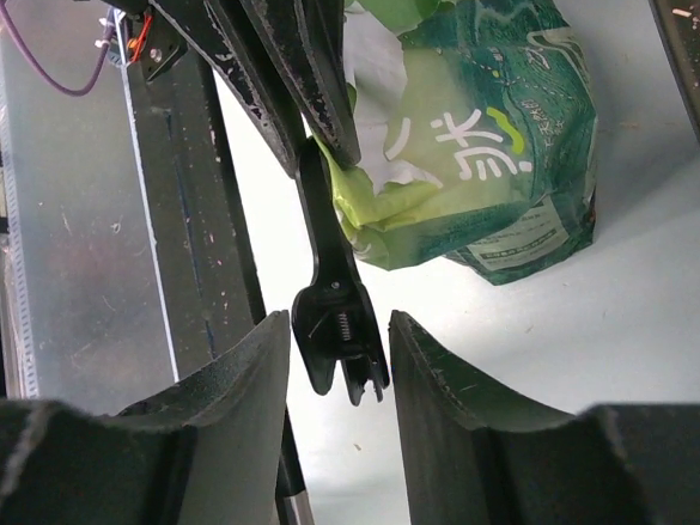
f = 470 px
What's the 3D distance the spot at (661, 206) to the green bag located at (517, 123) in mm? No need to be exact. Just the number. Answer: 133
What's the 3D distance the spot at (4, 238) to the spot at (312, 425) in mm? No need to be exact. Just the number. Answer: 698
What's the 3D distance the spot at (205, 494) to the spot at (433, 514) in mm? No need to be exact. Just the number. Answer: 41
What's the 3D distance the spot at (285, 469) to the spot at (592, 34) in mm? No need to be exact. Just the number. Answer: 380
What's the camera depth reading for the green bag located at (517, 123) in mm? No need to be exact. Just the number. Answer: 164
depth of the spot at (205, 494)
Use mm. No need to be exact. Just the number. Answer: 60
So is the spot at (661, 206) further from the camera than 170 mm, would you say? Yes or no? Answer: yes
